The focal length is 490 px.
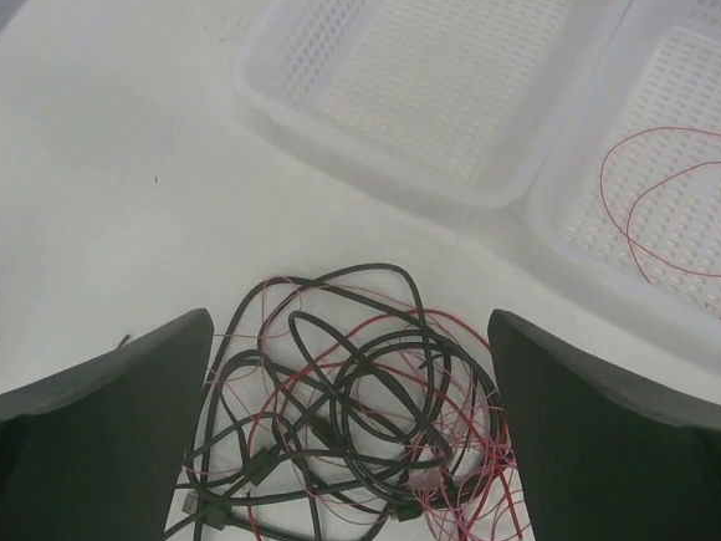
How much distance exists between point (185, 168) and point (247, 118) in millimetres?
83

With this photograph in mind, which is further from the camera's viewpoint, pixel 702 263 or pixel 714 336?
pixel 702 263

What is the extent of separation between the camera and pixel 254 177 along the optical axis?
19.26 inches

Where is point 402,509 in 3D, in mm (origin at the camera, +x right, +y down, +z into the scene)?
(33, 193, 390)

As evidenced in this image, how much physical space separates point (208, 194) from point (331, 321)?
0.601ft

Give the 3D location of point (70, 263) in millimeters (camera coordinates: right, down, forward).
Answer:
(-294, -8, 482)

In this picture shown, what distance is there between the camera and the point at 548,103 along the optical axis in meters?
0.40

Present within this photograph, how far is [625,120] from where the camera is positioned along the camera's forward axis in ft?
1.53

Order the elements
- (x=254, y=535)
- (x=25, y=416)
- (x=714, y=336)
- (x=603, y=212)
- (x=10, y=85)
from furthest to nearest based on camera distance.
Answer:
1. (x=10, y=85)
2. (x=603, y=212)
3. (x=254, y=535)
4. (x=714, y=336)
5. (x=25, y=416)

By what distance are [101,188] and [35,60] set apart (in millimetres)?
200

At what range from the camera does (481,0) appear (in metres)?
0.51

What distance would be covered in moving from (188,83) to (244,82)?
16.5cm

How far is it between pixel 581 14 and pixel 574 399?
49.9 centimetres

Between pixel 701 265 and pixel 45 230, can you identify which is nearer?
pixel 701 265

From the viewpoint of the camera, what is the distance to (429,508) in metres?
0.39

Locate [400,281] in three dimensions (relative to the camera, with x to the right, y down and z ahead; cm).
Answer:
(3.7, 1.0, 45.0)

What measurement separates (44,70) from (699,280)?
0.71 metres

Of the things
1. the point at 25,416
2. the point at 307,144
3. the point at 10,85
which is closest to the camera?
the point at 25,416

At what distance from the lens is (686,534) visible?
6.7cm

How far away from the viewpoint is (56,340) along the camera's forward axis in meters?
0.46

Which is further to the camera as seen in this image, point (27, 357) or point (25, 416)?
point (27, 357)

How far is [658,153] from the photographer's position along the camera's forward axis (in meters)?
0.46

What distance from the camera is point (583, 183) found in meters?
0.45
